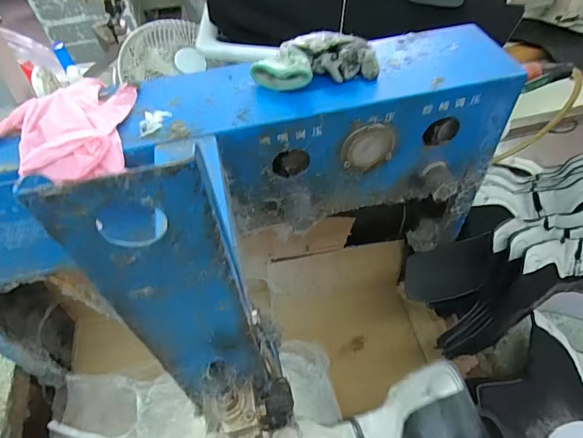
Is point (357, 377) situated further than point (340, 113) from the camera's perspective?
Yes

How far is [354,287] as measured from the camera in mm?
701

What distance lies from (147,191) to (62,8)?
256.2 centimetres

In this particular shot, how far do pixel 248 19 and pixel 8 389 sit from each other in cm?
63.1

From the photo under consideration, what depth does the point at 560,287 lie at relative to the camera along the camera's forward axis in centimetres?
56.0

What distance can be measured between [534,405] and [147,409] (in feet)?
1.800

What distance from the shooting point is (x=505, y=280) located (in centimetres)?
51.4

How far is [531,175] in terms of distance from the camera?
0.675 m

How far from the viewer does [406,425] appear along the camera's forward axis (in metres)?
0.418

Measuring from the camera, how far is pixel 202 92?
0.401 m

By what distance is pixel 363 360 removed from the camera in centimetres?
68.0

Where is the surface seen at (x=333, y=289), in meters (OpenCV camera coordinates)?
(0.075, 0.124, 0.704)

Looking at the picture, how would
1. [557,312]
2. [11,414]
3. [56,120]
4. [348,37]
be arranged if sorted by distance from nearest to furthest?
1. [56,120]
2. [348,37]
3. [11,414]
4. [557,312]

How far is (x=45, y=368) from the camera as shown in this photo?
2.002ft

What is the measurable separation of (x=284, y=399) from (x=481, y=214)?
0.440m

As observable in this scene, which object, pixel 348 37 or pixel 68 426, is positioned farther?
pixel 68 426

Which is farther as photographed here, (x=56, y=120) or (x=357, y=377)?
(x=357, y=377)

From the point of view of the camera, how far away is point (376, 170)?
441 millimetres

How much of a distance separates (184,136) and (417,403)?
358 millimetres

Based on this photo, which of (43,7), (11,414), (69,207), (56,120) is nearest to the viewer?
(69,207)

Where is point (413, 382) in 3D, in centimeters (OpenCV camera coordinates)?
(13.2, 17.7, 43.1)

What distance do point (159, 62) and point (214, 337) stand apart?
599 mm

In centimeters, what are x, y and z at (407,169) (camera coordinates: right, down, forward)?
(13.2, -5.7, 45.5)
